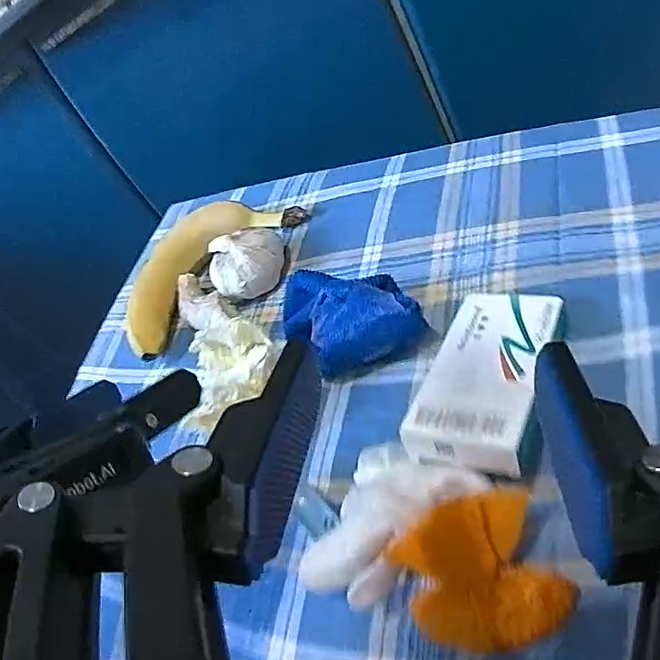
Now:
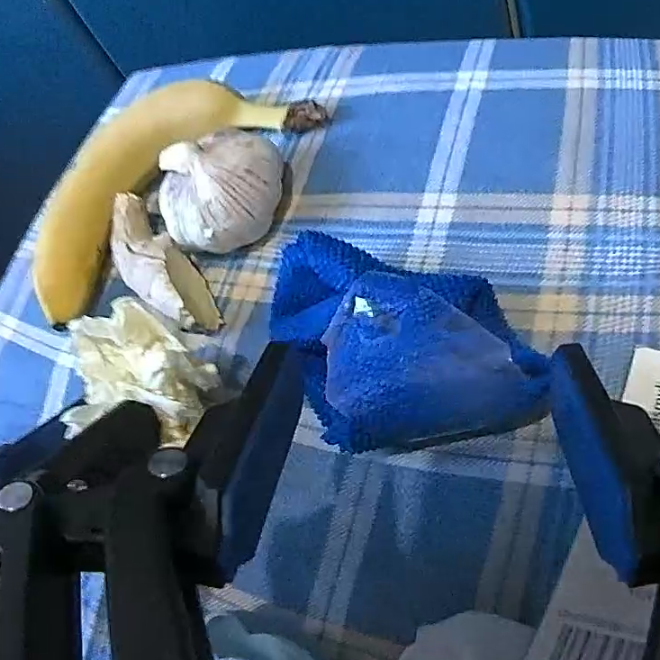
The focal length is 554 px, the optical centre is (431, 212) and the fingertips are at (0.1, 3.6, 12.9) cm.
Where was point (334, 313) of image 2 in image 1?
[314, 304]
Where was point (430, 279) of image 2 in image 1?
[364, 279]
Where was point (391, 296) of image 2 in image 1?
[344, 290]
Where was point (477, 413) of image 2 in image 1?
[388, 339]
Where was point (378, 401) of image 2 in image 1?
[338, 341]
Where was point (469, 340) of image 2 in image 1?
[383, 301]
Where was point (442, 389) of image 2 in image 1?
[369, 326]
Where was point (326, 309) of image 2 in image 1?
[310, 303]
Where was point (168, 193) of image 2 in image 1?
[216, 265]
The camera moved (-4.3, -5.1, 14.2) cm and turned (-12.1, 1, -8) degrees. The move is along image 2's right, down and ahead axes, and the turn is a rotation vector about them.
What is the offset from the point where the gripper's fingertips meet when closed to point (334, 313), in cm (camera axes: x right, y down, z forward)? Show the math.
In image 1: (314, 304)
Lens distortion: small
Corrected for the turn = (314, 304) rotated by (12.1, -1, 8) degrees = (302, 169)
Shift in y = 169 - 313 = -144 px
Pixels from centre = 169 - 212 = -43 px
Depth = (focal length * move down - pixels from centre * move ahead) / shift = (554 * (-5.1) - (-43) * 14.2) / (-144) = (-2825.4 - (-610.6)) / (-144) = -2214.8 / (-144) = 15.4 cm
Right of the camera = (x - centre x) * depth / focal length = (334 - 431) * 15.4 / 554 = -2.7 cm
Down from the camera = (y - centre y) * depth / focal length = (313 - 212) * 15.4 / 554 = 2.8 cm
Offset = (right, down, depth) - fingertips = (-2.7, 2.8, 15.4) - (0.1, 3.6, 12.9) = (-2.8, -0.8, 2.5) cm
Between the fingers? no
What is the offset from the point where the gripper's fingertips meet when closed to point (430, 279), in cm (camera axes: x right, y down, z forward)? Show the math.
In image 1: (364, 279)
Lens distortion: small
Corrected for the turn = (364, 279) rotated by (12.1, -1, 8) degrees = (354, 151)
Shift in y = 151 - 279 = -128 px
Pixels from centre = 151 - 212 = -61 px
Depth = (focal length * move down - pixels from centre * move ahead) / shift = (554 * (-5.1) - (-61) * 14.2) / (-128) = (-2825.4 - (-866.2)) / (-128) = -1959.2 / (-128) = 15.3 cm
Right of the camera = (x - centre x) * depth / focal length = (430 - 431) * 15.3 / 554 = 0.0 cm
Down from the camera = (y - centre y) * depth / focal length = (279 - 212) * 15.3 / 554 = 1.9 cm
Offset = (right, down, depth) - fingertips = (0.0, 1.9, 15.3) - (0.1, 3.6, 12.9) = (-0.1, -1.7, 2.4) cm
Between the fingers? no
